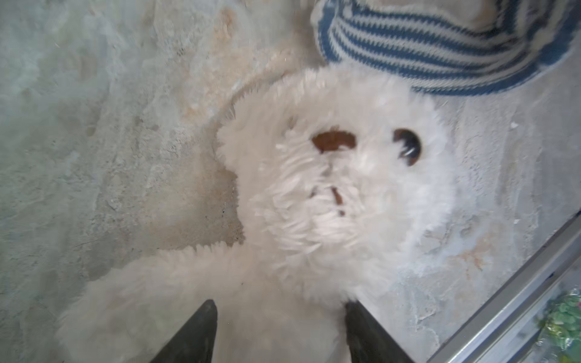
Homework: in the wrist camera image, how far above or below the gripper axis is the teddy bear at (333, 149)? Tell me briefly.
6.5 cm up.
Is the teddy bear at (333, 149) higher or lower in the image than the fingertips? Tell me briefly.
In the image, the teddy bear at (333, 149) appears higher than the fingertips.
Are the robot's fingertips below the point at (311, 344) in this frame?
No.
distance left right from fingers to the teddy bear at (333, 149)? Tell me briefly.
For the teddy bear at (333, 149): 2.3 cm right.
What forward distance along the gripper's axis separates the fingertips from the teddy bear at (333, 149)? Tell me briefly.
About 2.0 cm.
